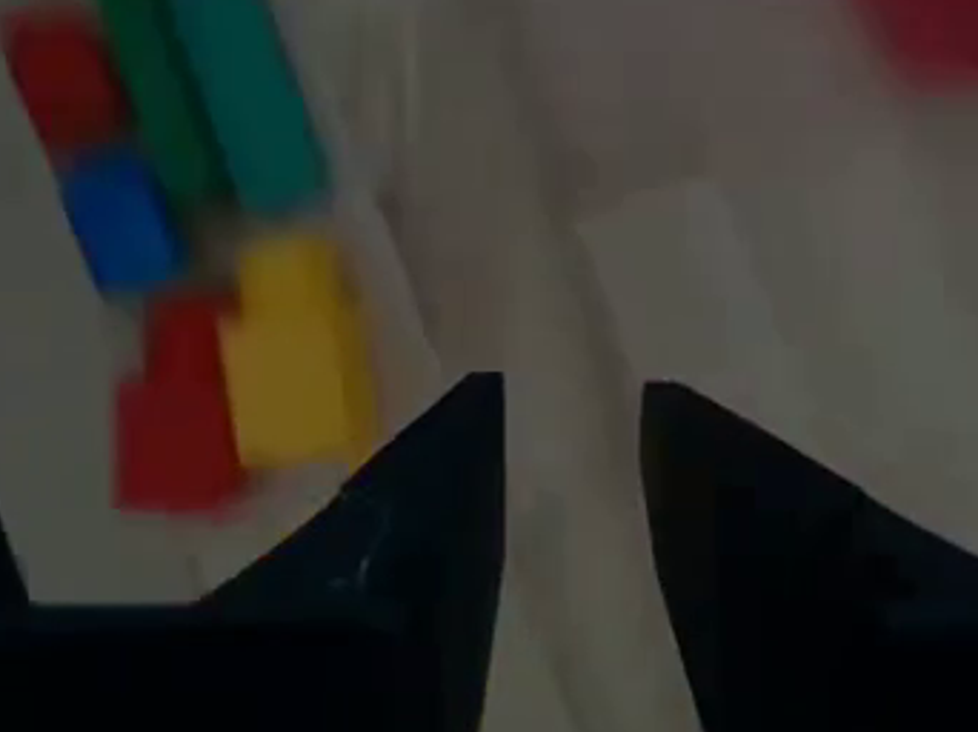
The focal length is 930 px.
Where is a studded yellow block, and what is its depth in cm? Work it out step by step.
Position in the image: (293, 344)
Endpoints: (275, 237), (312, 460)
Size in pixels = sqrt((312 - 275)^2 + (460 - 237)^2) = 226 px
True size: about 6.3 cm
Depth = focal length * true size / size in pixels = 930 * 6.3 / 226 = 25.9 cm
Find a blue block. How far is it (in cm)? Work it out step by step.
Position in the image: (132, 247)
Endpoints: (92, 152), (149, 286)
Size in pixels = sqrt((149 - 92)^2 + (286 - 152)^2) = 146 px
True size: about 3.9 cm
Depth = focal length * true size / size in pixels = 930 * 3.9 / 146 = 24.8 cm
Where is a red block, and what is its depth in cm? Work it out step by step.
Position in the image: (58, 55)
Endpoints: (40, 4), (88, 148)
Size in pixels = sqrt((88 - 40)^2 + (148 - 4)^2) = 152 px
True size: about 3.9 cm
Depth = focal length * true size / size in pixels = 930 * 3.9 / 152 = 23.9 cm
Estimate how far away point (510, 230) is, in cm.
26.4
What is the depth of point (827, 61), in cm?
25.1
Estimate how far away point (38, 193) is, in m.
0.281
